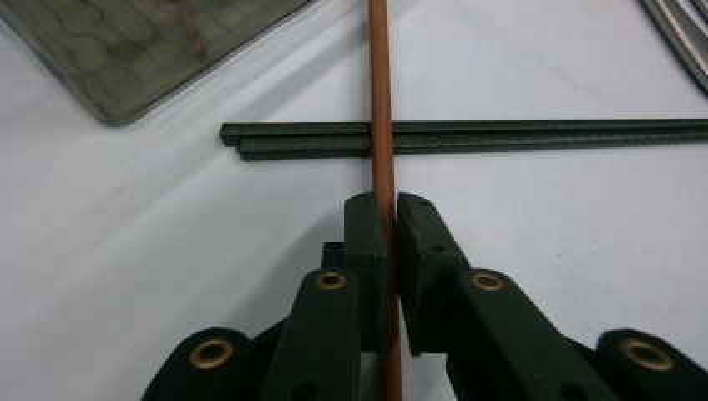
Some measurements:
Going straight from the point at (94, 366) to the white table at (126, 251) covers 32 mm.
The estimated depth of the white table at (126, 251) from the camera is 110 mm.
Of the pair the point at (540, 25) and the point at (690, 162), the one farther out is the point at (540, 25).
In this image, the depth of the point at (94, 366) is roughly 96 mm.
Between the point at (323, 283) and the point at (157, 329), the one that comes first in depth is the point at (323, 283).
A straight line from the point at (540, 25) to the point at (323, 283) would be 165 mm long.
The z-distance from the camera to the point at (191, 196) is 119 mm.
